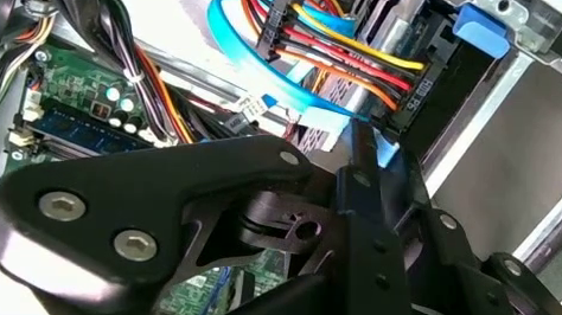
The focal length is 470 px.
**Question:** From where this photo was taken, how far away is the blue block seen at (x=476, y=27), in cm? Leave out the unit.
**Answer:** 13.5

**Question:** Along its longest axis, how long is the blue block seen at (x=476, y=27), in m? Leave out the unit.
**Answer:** 0.018

